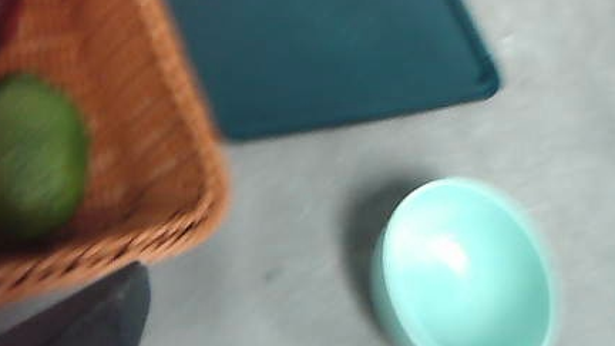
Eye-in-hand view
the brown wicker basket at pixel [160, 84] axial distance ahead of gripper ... 22.0 centimetres
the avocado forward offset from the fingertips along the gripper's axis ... 15.9 centimetres
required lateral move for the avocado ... Left
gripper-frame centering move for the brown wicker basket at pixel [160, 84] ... Left by 12.2 centimetres, down by 3.1 centimetres
